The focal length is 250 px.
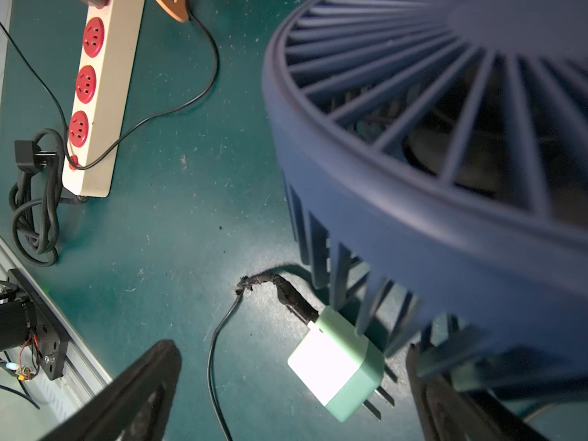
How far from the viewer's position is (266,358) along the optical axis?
0.661ft

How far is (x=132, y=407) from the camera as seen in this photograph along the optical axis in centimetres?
7.1

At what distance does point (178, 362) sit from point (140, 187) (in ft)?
0.748

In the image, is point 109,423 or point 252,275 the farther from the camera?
point 252,275

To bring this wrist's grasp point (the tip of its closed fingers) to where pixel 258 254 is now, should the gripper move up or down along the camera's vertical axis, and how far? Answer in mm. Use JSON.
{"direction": "up", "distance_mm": 23}

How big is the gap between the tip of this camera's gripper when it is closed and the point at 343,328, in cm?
6.8

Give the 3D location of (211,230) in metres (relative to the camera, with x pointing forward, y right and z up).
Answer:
(0.226, -0.076, -0.008)

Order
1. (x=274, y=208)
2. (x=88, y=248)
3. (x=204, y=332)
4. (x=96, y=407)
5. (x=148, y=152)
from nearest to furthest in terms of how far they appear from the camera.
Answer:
1. (x=96, y=407)
2. (x=274, y=208)
3. (x=204, y=332)
4. (x=148, y=152)
5. (x=88, y=248)

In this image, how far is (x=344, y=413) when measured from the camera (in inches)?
5.75

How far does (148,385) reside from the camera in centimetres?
7.8

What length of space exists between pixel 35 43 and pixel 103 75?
0.950 ft

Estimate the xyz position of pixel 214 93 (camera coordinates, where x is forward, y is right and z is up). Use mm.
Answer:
(224, -74, 109)

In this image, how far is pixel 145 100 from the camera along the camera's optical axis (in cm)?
26.5

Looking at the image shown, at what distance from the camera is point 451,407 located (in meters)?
0.075

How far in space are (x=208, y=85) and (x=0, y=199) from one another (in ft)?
1.747

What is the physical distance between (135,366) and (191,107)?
222 millimetres

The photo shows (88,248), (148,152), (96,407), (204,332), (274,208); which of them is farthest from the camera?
(88,248)

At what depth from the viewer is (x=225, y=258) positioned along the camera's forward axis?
219 millimetres

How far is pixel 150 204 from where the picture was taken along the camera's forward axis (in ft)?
0.859

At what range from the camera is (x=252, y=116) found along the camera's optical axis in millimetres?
206

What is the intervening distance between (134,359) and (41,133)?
0.314 m

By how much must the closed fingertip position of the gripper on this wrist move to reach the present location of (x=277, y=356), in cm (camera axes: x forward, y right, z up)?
(10.1, -1.1, -5.1)

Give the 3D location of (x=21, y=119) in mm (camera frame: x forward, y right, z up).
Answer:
(407, -469, 161)

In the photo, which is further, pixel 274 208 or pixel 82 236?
pixel 82 236

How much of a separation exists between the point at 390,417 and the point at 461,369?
0.124 m

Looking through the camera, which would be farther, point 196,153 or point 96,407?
point 196,153

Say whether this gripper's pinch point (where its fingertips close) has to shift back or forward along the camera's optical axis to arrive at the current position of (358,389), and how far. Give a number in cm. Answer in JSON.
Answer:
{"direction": "forward", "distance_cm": 4.7}
